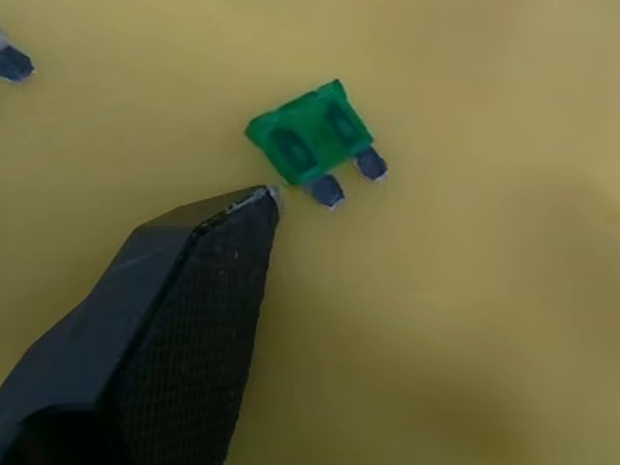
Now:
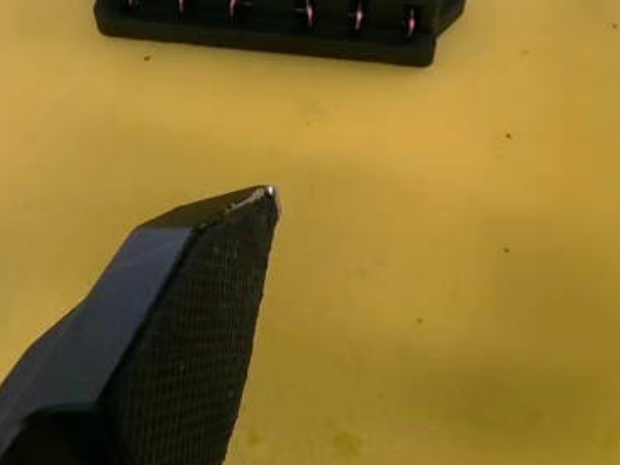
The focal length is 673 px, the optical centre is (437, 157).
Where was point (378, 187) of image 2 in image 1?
out of view
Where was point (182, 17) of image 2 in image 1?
out of view
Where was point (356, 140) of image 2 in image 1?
out of view
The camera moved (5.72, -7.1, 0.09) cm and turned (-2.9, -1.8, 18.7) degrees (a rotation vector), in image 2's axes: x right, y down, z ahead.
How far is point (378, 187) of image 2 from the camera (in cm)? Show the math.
Same point in image 1: out of view, so can't triangulate
Estimated depth ≈ 17.8 cm
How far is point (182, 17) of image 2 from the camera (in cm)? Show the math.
Same point in image 1: out of view, so can't triangulate
Estimated depth ≈ 18.1 cm
